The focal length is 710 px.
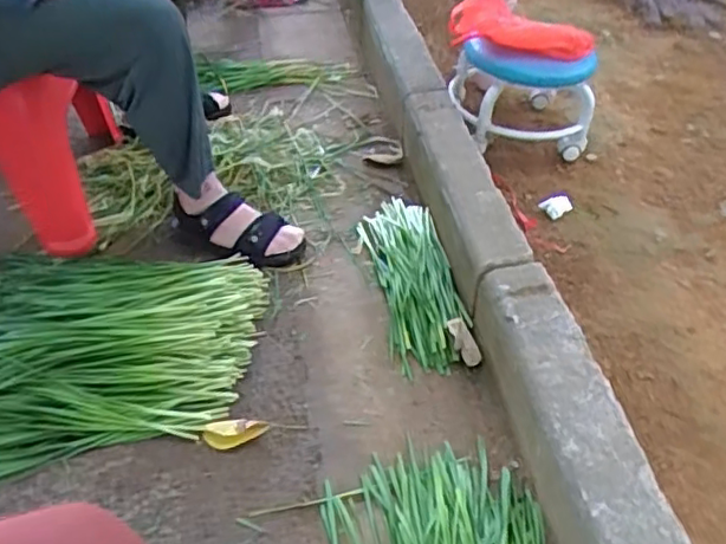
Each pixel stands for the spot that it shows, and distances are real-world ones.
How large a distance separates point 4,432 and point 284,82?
100.4 cm

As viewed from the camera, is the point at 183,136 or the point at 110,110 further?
the point at 110,110

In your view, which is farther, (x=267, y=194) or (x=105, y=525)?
(x=267, y=194)

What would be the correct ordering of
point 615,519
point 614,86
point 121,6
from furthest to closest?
point 614,86
point 121,6
point 615,519

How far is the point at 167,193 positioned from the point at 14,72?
1.208 ft

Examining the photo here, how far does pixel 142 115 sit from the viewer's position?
102.9cm

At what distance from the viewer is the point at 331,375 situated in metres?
1.00

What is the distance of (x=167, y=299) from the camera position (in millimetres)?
980

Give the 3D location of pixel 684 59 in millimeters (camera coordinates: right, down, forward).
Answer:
(761, -503, 1681)

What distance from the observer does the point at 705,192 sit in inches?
51.95

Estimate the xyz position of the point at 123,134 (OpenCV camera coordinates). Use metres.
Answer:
(-0.487, -0.280, 1.443)

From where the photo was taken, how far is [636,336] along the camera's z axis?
1.05 m

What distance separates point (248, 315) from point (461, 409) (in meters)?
0.34

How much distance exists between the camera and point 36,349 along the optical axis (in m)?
0.92

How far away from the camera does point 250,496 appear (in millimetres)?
853

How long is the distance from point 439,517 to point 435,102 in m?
0.78

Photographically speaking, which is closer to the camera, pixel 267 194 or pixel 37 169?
pixel 37 169

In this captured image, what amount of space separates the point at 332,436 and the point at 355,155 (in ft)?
2.18

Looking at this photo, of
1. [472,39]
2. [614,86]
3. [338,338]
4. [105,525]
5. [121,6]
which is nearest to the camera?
[105,525]

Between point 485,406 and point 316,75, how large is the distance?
37.72 inches

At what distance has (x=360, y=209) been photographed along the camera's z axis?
126.8 cm

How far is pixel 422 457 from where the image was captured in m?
0.89

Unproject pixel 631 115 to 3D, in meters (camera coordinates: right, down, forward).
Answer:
(0.571, -0.333, 1.506)
